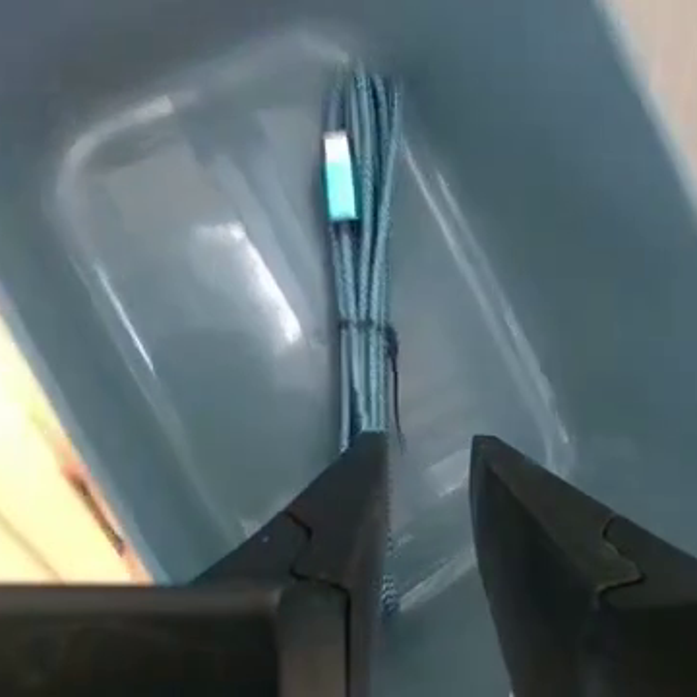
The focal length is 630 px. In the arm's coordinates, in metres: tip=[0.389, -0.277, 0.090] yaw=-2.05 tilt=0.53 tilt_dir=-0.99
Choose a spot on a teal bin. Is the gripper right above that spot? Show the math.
Teal bin: at (101, 124)
Spot straight below the gripper: (322, 438)
Error right in the picture: about -0.069 m
Error up in the picture: about 0.093 m
Picture right, in the arm's axes = (cos(yaw), sin(yaw)) = (cos(-2.05), sin(-2.05)) = (-0.461, -0.887)
Picture up, in the arm's axes = (-sin(yaw), cos(yaw)) = (0.887, -0.461)
Move = error right * picture right + error up * picture up = -0.069 * (-0.461, -0.887) + 0.093 * (0.887, -0.461) = (0.114, 0.018) m
Goal = tip + move = (0.389, -0.277) + (0.114, 0.018) = (0.503, -0.259) m
Distance to move = sqrt(0.114^2 + 0.018^2) = 0.115 m
Lined up (within 0.02 m)? 0.115 >= 0.02, so no
